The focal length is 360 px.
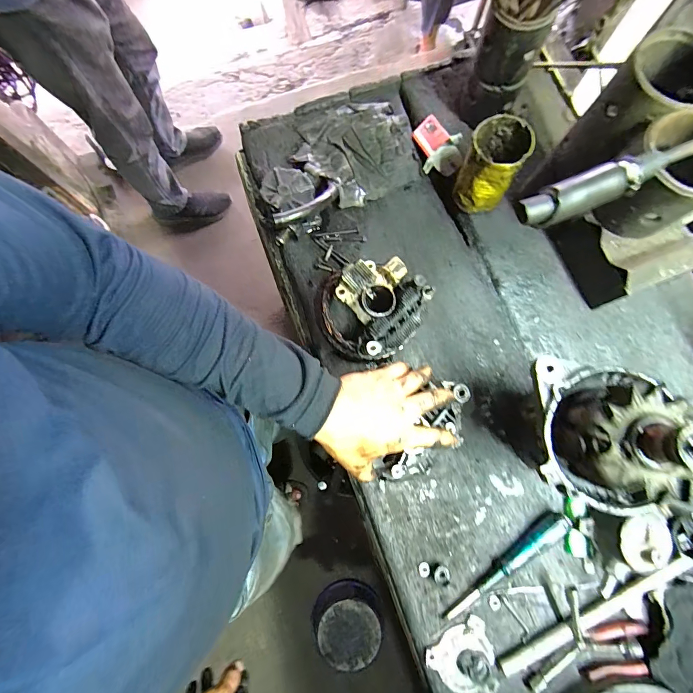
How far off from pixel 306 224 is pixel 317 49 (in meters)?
1.942

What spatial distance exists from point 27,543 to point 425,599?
17.55 inches

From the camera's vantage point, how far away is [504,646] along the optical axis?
44.2 centimetres

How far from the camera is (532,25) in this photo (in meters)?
0.417

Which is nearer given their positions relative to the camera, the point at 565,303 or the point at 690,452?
the point at 690,452

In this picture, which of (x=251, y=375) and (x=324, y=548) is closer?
(x=251, y=375)

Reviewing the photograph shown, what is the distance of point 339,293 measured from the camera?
43.6cm

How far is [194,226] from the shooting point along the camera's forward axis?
56.72 inches

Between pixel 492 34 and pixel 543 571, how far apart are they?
26.97 inches

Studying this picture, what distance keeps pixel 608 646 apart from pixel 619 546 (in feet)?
0.426

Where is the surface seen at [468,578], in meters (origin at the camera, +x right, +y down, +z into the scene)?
(0.157, 0.296, 0.460)

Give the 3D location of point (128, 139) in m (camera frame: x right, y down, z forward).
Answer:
(-0.568, -0.540, 0.938)

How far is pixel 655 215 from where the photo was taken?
353 mm

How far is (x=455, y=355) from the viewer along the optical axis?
52.5cm

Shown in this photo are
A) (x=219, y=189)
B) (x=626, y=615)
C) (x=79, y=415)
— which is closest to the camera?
(x=79, y=415)

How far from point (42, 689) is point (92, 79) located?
1.028 metres

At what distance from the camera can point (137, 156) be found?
3.293ft

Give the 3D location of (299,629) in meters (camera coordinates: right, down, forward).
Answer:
(-0.151, 0.910, 1.157)

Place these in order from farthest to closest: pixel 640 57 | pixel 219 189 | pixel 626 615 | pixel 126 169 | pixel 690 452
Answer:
pixel 219 189 > pixel 126 169 > pixel 626 615 > pixel 640 57 > pixel 690 452

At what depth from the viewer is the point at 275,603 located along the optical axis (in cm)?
118.6

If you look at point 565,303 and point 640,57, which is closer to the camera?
point 640,57

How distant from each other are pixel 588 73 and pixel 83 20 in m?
0.909

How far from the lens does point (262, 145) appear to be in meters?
0.576
